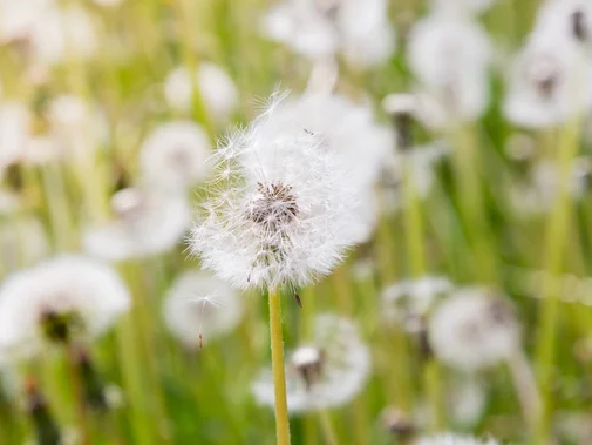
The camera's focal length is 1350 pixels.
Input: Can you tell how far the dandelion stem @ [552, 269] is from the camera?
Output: 671 millimetres
